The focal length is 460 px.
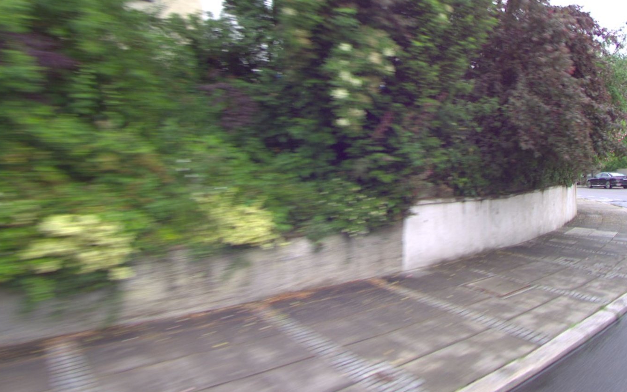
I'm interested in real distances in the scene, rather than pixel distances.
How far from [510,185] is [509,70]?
2.13 meters

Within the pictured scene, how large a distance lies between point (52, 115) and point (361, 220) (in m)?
3.38

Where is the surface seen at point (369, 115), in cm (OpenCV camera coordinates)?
(73, -101, 592)

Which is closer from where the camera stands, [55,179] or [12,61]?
[12,61]

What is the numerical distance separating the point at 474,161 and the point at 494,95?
3.99 ft

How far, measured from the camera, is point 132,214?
13.7ft

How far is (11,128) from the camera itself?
12.6ft

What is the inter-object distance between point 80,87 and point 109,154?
4.07 ft

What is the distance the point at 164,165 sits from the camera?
4.82m

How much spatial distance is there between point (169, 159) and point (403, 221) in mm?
2888

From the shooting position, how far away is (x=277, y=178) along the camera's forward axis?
5775 millimetres

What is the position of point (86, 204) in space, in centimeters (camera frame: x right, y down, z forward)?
(-181, 6, 394)

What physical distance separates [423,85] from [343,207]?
1.81 m

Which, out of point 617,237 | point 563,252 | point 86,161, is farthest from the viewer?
point 617,237

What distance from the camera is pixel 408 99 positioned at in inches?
229

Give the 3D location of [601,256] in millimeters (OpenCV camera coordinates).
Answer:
(4923, 998, 7514)

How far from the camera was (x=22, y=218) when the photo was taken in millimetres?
3659

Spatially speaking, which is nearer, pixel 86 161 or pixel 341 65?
pixel 86 161

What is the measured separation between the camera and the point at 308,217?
5381 mm

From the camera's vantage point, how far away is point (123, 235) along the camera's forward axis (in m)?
3.99

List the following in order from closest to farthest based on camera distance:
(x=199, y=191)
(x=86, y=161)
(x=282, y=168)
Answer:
1. (x=86, y=161)
2. (x=199, y=191)
3. (x=282, y=168)

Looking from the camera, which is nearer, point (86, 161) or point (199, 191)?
point (86, 161)

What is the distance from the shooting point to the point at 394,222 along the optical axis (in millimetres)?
5898
